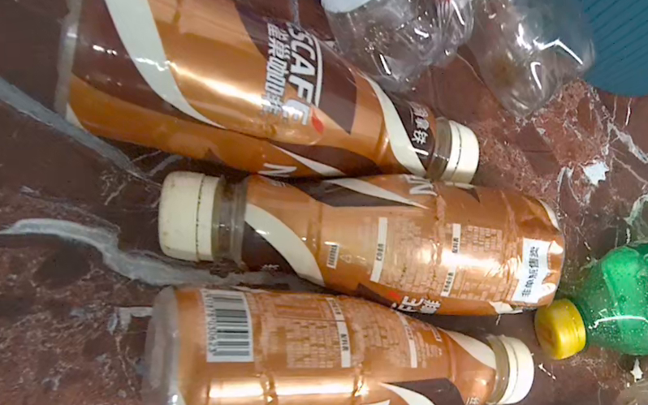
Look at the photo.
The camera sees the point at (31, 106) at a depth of 10 inches.
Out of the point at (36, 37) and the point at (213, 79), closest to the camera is the point at (213, 79).
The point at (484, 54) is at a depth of 11 inches.
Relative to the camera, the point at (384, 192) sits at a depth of 9 inches.
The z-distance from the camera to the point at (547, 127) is 13 inches.
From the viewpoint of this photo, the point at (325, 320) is 8 inches away.
